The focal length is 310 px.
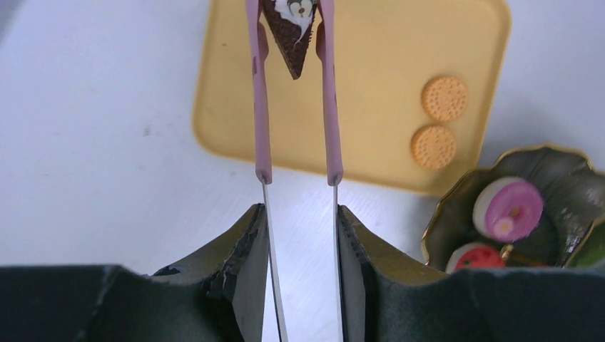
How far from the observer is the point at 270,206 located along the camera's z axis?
13.42 inches

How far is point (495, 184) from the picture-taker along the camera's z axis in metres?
0.323

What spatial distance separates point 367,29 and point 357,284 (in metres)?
0.313

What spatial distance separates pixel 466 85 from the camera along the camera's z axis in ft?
1.117

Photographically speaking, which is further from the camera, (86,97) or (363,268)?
(86,97)

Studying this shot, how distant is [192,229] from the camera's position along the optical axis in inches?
13.32

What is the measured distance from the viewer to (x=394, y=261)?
0.081 metres

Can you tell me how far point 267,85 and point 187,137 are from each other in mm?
101

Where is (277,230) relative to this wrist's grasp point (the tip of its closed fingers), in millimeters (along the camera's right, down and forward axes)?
(-31, 44, 195)

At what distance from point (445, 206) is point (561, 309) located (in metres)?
0.309

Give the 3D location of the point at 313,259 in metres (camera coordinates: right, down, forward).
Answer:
(0.008, 0.096, 0.350)

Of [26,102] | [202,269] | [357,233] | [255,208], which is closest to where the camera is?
[202,269]

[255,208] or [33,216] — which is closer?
[255,208]

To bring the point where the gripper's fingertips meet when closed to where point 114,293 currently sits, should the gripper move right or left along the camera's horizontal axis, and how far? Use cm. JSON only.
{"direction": "left", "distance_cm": 1.9}

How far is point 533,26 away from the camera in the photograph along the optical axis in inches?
13.36

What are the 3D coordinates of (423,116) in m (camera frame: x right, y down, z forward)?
(0.129, -0.064, 0.341)

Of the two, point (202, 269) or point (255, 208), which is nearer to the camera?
point (202, 269)

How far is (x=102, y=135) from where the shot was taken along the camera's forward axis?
32.3 centimetres

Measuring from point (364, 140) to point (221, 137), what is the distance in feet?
0.504

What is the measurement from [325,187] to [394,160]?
82 millimetres

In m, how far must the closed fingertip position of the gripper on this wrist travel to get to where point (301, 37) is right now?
0.094

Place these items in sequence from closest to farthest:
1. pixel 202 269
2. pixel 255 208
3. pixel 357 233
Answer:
pixel 202 269, pixel 357 233, pixel 255 208

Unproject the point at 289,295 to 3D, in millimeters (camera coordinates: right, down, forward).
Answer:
(-20, 138, 353)

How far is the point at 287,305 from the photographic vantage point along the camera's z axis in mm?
354

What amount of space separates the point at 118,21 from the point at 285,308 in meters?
0.355

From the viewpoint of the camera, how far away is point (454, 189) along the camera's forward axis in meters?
0.315

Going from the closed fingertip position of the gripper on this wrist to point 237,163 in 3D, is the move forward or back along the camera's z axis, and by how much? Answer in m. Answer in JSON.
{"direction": "forward", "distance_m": 0.185}
